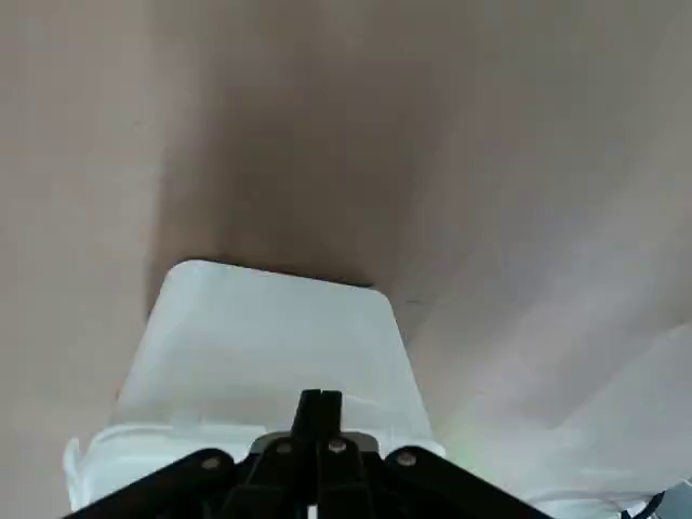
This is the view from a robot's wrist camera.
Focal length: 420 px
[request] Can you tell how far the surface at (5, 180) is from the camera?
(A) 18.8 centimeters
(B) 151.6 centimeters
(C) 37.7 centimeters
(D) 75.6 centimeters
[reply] A
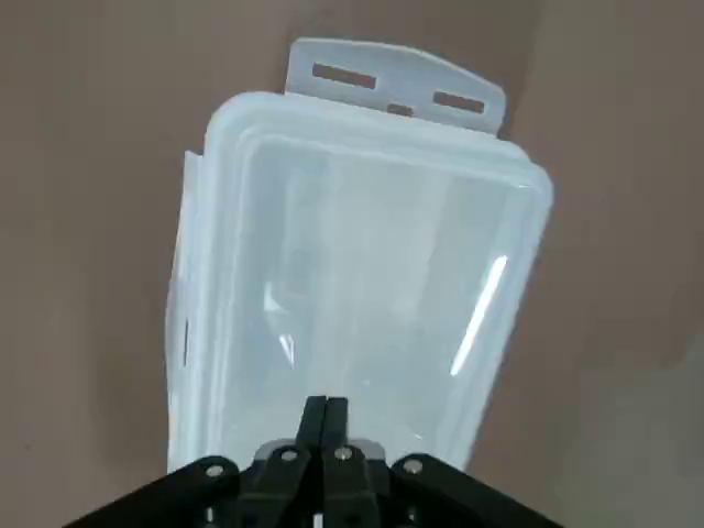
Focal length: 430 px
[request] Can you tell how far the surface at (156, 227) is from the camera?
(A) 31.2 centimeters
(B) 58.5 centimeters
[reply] A
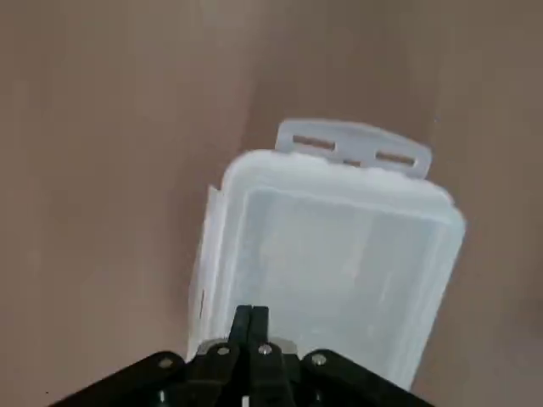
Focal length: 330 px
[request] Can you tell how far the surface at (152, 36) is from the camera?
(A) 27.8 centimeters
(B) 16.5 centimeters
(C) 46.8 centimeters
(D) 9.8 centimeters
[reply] A
